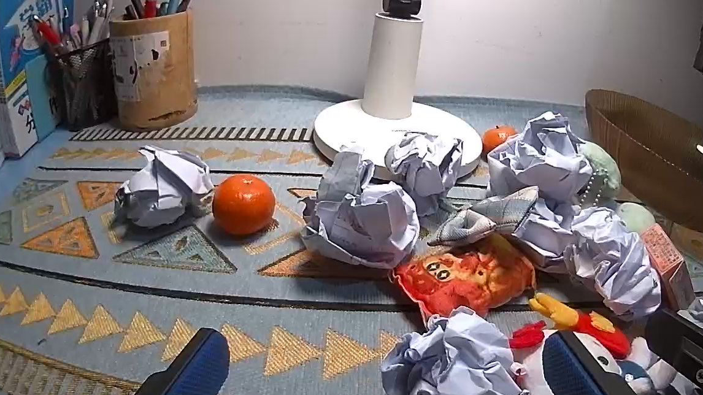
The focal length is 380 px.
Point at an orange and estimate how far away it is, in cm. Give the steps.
Pixel: (243, 203)
Endpoints: (243, 173), (243, 237)
Span in pixels = 237 − 173 = 64 px
Actual span ≈ 3.9 cm
Distance from the camera = focal length × actual span / span in pixels = 380 × 3.9 / 64 = 23.2 cm
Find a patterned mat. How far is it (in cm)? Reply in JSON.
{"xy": [81, 305], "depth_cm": 16.1}
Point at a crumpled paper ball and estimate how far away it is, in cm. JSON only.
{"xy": [461, 384], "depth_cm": 11.8}
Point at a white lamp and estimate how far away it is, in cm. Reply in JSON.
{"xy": [394, 121], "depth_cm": 35.4}
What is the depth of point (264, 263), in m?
0.21
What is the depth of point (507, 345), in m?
0.13
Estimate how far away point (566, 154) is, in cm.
21.8
